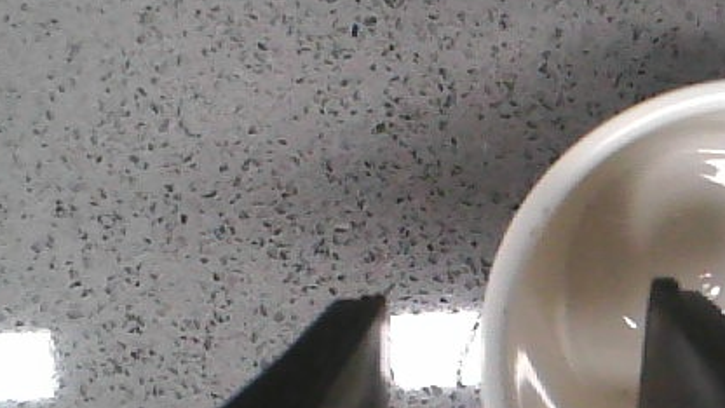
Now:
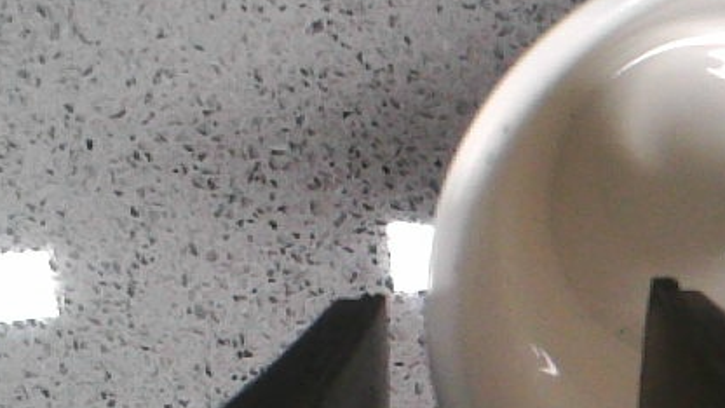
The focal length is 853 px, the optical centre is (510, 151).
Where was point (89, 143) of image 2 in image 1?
[183, 218]
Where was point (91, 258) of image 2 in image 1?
[175, 316]
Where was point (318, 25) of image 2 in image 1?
[381, 127]
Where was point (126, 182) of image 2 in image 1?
[211, 251]
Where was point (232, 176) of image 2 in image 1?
[301, 249]
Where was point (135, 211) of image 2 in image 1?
[216, 277]
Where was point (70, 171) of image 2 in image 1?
[165, 241]
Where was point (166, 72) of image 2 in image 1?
[253, 161]
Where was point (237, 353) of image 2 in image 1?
hidden
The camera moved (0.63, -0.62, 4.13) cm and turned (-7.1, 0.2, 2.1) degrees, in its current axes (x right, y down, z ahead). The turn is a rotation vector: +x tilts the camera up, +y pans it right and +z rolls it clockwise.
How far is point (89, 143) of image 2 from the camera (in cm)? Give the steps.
Same point in image 1: (183, 218)
Lens distortion: small
Without the rotation = (183, 218) rotated by (7.1, -0.2, -2.1) degrees = (181, 124)
Shift in x = 181 - 89 = 92 px
Pixels from centre = 181 - 510 = -329 px
Depth = (focal length · move right - pixels from centre · move ahead) / shift = (853 · 0.63 - (-329) · 4.13) / 92 = (537.39 - (-1358.77)) / 92 = 1896.16 / 92 = 20.6 cm
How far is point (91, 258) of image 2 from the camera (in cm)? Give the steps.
Same point in image 1: (175, 316)
Lens distortion: small
Without the rotation = (175, 316) rotated by (7.1, -0.2, -2.1) degrees = (181, 220)
Shift in x = 181 - 91 = 90 px
Pixels from centre = 181 - 510 = -329 px
Depth = (focal length · move right - pixels from centre · move ahead) / shift = (853 · 0.63 - (-329) · 4.13) / 90 = (537.39 - (-1358.77)) / 90 = 1896.16 / 90 = 21.1 cm
